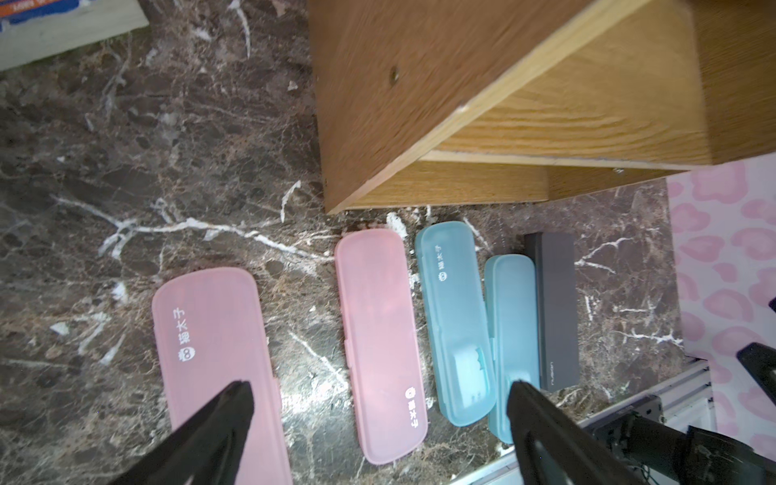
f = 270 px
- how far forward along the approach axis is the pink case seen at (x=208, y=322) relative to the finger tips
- about 4.1 in
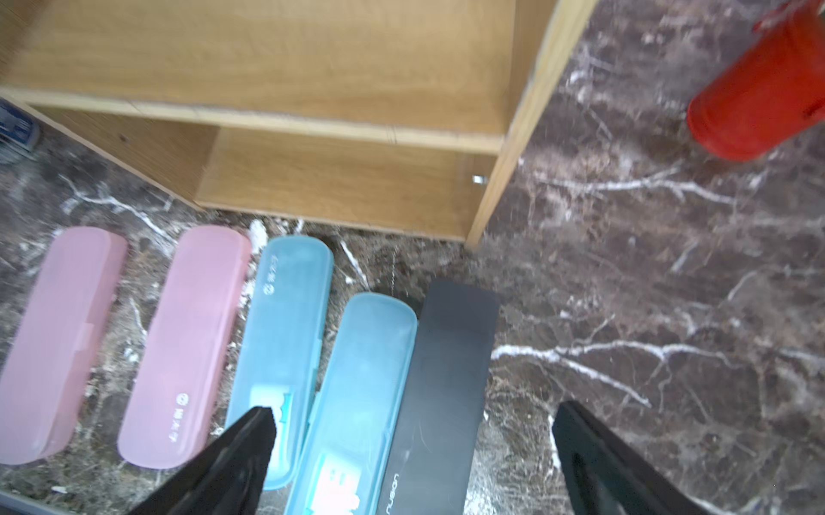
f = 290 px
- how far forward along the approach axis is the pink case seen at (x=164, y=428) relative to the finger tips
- about 4.3 in
